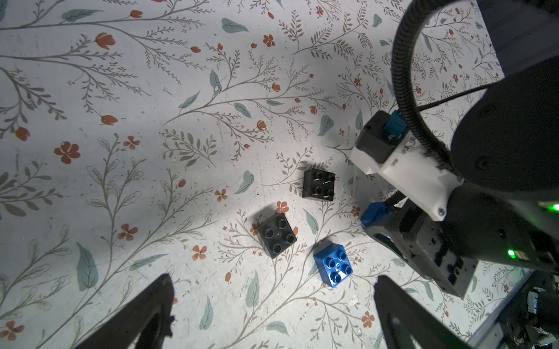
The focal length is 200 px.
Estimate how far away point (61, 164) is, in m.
0.161
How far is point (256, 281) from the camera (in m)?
0.201
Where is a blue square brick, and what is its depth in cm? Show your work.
Position in the image: (330, 259)
Edge pixels: (319, 271), (348, 259)
Apparent size = √((348 - 319)² + (271 - 259)²) = 31 px
Actual size ≈ 3.4 cm
Depth = focal length · actual size / apparent size = 200 · 3.4 / 31 = 21.9 cm
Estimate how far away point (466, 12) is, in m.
0.458
